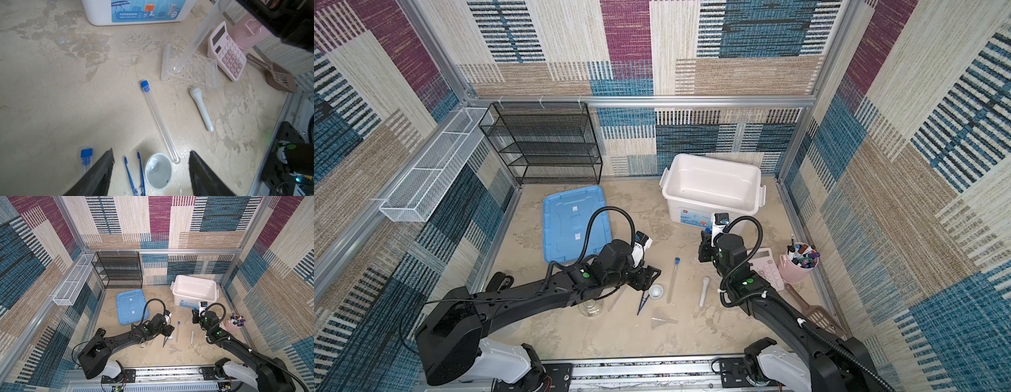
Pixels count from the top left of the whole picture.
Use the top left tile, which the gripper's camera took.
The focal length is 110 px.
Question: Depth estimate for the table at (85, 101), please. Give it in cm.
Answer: Approximately 20 cm.

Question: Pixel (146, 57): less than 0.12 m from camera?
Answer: No.

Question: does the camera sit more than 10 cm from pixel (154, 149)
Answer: Yes.

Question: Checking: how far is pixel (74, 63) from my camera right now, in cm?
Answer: Approximately 22 cm.

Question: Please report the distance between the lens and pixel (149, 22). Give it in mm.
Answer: Approximately 298 mm.

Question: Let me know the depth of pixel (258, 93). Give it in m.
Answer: Approximately 0.34 m.

